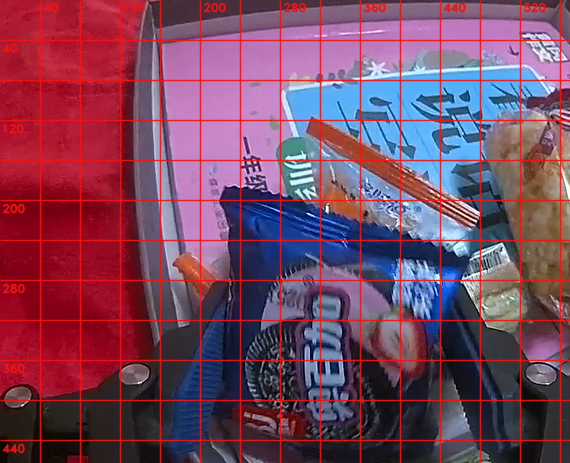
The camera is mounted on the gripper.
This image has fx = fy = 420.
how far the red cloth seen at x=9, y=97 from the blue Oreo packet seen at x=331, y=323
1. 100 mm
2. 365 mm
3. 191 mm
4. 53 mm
3. 191 mm
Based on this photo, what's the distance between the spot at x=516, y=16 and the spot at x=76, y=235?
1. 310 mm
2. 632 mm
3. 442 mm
1. 310 mm
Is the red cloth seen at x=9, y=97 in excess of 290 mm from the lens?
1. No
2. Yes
1. No
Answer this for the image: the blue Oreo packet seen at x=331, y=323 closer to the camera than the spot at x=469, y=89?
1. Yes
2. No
1. Yes
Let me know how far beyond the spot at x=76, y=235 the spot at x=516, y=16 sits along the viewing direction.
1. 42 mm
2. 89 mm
2. 89 mm
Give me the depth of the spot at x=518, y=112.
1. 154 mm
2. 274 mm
1. 154 mm
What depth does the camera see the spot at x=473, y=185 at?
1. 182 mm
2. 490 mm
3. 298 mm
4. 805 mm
1. 182 mm
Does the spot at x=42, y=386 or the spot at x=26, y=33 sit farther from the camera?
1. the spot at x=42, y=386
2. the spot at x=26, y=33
2. the spot at x=26, y=33
